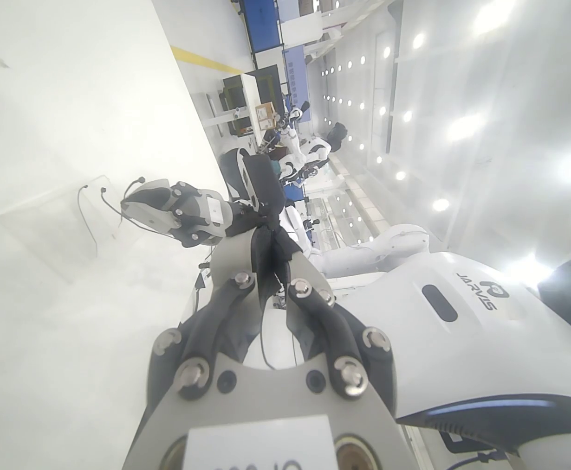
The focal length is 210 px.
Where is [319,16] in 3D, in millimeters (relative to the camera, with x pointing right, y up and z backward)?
(749, 4924, -4688)

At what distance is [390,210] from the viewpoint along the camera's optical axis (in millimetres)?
5304

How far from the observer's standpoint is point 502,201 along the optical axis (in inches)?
137.06

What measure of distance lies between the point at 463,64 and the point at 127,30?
513.2cm

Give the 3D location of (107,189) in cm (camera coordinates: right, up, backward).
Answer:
(-26.9, 6.9, -30.1)

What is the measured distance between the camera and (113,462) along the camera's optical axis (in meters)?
0.246

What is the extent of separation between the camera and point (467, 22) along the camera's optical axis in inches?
132.77

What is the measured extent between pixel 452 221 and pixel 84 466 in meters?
5.382

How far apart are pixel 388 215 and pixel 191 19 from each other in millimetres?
5120

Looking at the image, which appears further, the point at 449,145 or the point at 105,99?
the point at 449,145

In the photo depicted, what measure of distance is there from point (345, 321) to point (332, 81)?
24.649 ft

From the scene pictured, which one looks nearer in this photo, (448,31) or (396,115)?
(448,31)

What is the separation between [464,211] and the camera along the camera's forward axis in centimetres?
404.3

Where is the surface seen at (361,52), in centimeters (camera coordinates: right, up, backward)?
(192.6, 467.4, -535.9)

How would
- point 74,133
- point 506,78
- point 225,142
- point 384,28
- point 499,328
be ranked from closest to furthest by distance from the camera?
1. point 74,133
2. point 499,328
3. point 225,142
4. point 506,78
5. point 384,28

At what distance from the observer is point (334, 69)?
5.926 metres

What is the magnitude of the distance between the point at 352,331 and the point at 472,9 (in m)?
5.518

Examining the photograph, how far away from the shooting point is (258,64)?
462.9 centimetres

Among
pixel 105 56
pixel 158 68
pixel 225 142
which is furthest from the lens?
pixel 225 142

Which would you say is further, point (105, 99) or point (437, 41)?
point (437, 41)

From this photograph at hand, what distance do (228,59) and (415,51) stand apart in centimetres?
366.9

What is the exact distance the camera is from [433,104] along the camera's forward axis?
4103mm

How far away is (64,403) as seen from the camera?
0.208 metres
